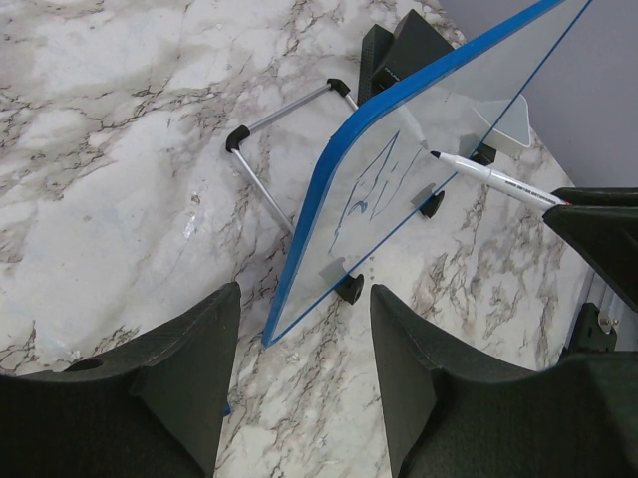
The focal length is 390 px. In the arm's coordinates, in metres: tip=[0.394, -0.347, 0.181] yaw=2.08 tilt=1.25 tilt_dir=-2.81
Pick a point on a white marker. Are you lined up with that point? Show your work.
White marker: pixel (510, 186)
Going straight down, the gripper lands at: (209, 333)
Error right in the picture ≈ 0.121 m
Error up in the picture ≈ 0.069 m
Picture right, in the arm's axes = (cos(yaw), sin(yaw)) = (cos(2.08), sin(2.08)) = (-0.487, 0.873)
Picture up, in the arm's axes = (-sin(yaw), cos(yaw)) = (-0.873, -0.487)
Move = error right · picture right + error up · picture up = 0.121 · (-0.487, 0.873) + 0.069 · (-0.873, -0.487) = (-0.119, 0.072) m
Target = tip + move = (0.394, -0.347) + (-0.119, 0.072) = (0.275, -0.275) m
Length of the move = √((-0.119)² + 0.072²) = 0.139 m
Lined up (within 0.02 m)? 0.139 ≥ 0.02, so no
